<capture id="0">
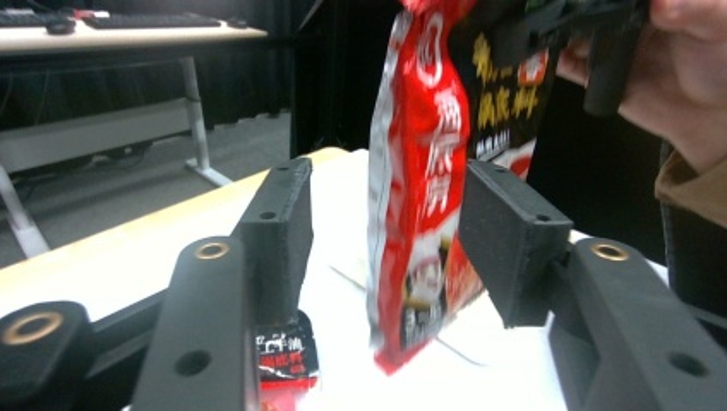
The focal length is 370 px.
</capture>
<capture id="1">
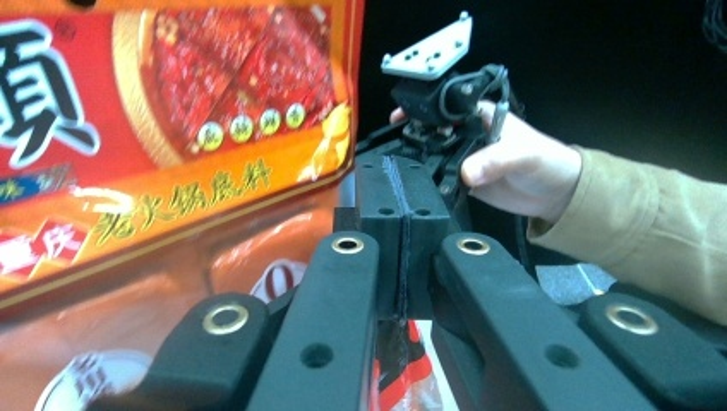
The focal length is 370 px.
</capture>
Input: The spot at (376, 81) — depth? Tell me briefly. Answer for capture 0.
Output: Roughly 1495 mm from the viewpoint.
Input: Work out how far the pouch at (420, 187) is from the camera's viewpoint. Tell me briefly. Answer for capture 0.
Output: Roughly 159 mm.
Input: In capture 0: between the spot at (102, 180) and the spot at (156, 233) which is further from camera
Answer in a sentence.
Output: The spot at (102, 180) is the farther one.
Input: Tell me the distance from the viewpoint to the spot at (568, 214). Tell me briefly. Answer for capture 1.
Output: About 289 mm from the camera.
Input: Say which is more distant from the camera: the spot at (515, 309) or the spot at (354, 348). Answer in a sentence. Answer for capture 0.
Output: It would be the spot at (354, 348).
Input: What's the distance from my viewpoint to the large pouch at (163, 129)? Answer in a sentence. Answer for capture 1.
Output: Its depth is about 115 mm.
